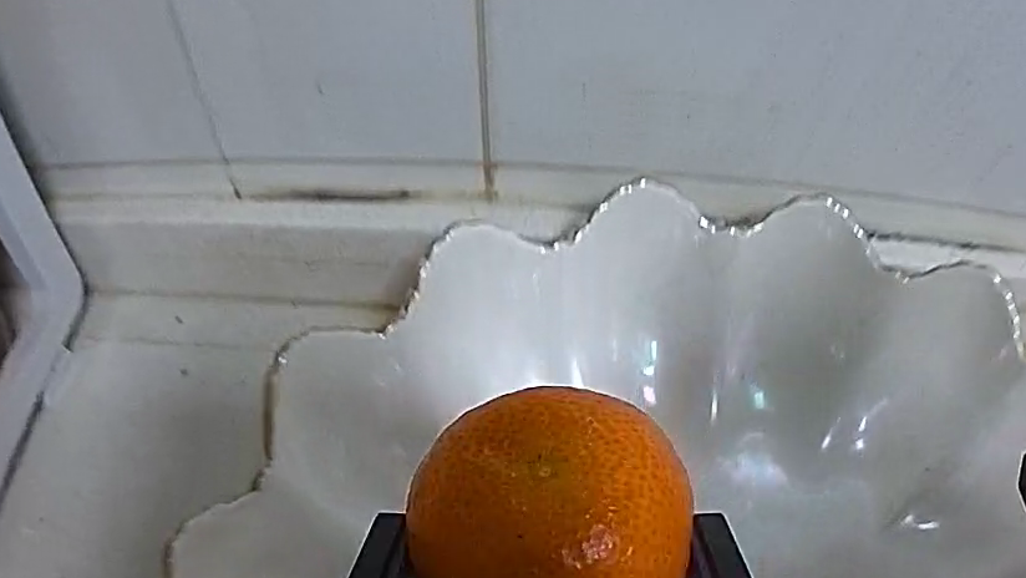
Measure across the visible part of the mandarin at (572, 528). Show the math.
Real span ~ 4.1 cm
Edges: (407, 528), (691, 528)
Span in pixels = 691 - 407 = 284 px
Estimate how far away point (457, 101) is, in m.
0.25
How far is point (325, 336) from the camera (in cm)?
20.5
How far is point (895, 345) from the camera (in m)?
0.24
